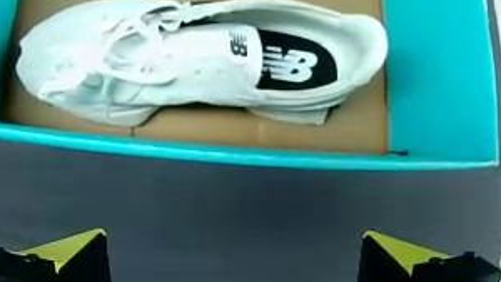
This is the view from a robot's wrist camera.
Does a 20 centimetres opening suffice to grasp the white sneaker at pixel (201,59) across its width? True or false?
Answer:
true
